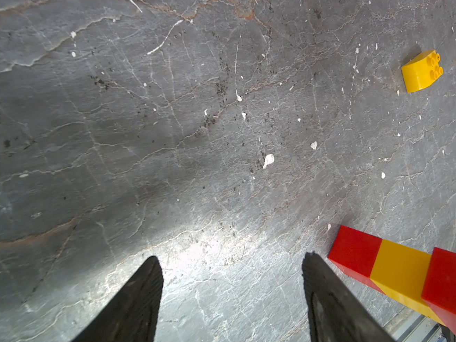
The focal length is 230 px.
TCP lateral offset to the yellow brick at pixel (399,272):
Right 0.118 meters
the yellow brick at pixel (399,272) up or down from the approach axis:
Down
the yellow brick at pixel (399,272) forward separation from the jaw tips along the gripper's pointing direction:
0.045 meters
